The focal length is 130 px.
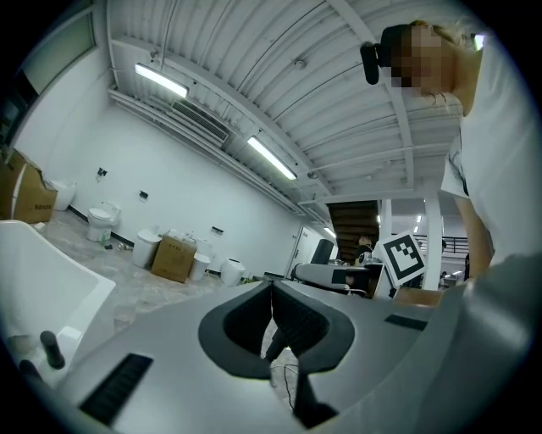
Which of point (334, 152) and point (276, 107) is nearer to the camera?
point (276, 107)

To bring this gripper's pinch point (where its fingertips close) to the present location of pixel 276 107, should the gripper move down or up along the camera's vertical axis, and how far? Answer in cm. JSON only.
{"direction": "up", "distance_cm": 169.4}

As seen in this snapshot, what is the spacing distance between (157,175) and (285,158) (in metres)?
2.734

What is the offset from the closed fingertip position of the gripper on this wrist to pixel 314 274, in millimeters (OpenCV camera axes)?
(58, 34, 69)

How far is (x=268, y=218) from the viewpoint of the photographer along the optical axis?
3.820 meters

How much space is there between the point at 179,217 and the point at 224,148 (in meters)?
1.958

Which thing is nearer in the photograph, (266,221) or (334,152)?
(334,152)

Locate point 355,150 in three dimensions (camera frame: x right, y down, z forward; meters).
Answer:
(1.371, -1.084, 1.722)

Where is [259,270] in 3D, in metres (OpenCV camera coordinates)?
(-0.341, 1.609, 3.629)

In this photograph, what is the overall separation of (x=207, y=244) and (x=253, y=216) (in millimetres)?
1451

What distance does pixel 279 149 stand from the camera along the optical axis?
2388 mm

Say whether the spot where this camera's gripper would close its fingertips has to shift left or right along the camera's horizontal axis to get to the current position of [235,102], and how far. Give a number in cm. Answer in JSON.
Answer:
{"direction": "left", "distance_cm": 52.5}

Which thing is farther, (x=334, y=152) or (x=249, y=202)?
(x=249, y=202)

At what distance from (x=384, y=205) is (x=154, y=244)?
4.244 m

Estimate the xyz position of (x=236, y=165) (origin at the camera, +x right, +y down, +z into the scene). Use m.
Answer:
(-0.794, -1.188, 2.789)

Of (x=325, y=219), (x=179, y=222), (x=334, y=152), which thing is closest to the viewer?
(x=334, y=152)

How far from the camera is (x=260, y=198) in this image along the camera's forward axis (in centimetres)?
366.4

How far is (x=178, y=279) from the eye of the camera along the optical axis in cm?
165.6

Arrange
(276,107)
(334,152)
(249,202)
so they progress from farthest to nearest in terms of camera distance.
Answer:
(249,202) → (334,152) → (276,107)

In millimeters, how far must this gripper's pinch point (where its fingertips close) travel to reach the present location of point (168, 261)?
2232

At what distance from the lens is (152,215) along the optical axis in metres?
2.060

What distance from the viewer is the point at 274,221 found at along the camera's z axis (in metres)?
3.971

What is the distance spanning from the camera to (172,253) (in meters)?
1.614

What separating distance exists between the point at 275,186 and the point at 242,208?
1.253 meters

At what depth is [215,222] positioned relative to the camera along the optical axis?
9.485 ft

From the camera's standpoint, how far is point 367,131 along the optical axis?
4.378 feet

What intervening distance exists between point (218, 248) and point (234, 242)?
43.8cm
